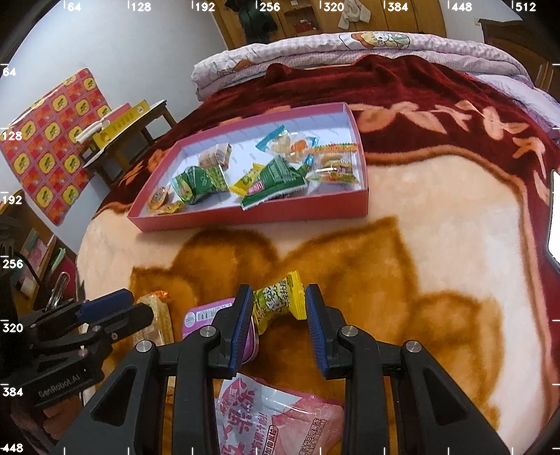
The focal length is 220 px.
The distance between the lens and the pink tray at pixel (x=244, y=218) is 19 cm.
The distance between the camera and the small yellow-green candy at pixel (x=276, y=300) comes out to 13 cm.
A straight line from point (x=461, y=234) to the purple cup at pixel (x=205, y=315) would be 21 cm long.
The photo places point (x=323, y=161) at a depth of 19 cm.
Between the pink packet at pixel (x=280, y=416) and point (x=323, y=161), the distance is 20 cm.
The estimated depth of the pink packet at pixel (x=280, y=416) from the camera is 8 cm.
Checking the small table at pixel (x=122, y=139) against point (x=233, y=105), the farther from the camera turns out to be the small table at pixel (x=122, y=139).
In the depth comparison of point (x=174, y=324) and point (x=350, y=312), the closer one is point (x=350, y=312).
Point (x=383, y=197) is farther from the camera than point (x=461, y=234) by 5 cm.
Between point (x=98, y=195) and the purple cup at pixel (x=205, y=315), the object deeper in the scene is point (x=98, y=195).
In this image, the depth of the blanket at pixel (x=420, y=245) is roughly 14 cm.
